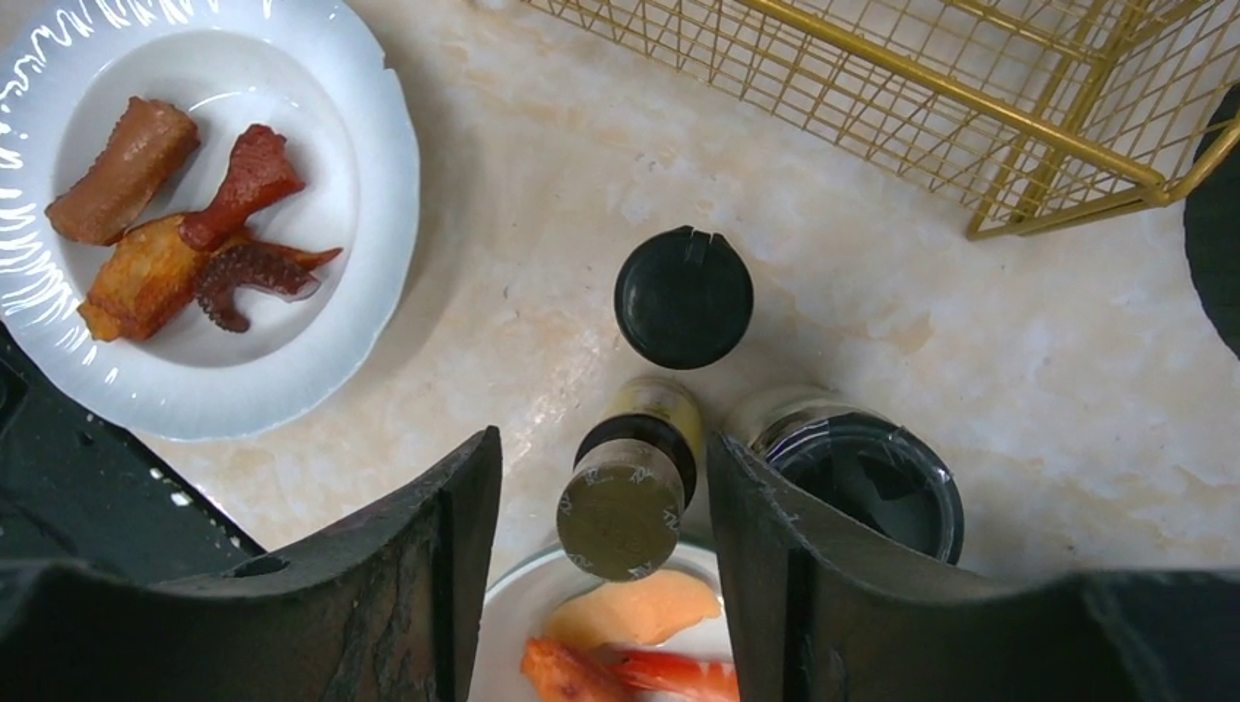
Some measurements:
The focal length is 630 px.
If the olive-gold cap at (x=622, y=509) were pushed directly away from the dark-lidded jar at (x=863, y=476), would it move to the right or left in the image? Answer: left
In the picture, if the dark-lidded jar at (x=863, y=476) slid a little to the right, would the sideways gap between the dark-lidded jar at (x=863, y=476) and the olive-gold cap at (x=622, y=509) widen? Answer: yes
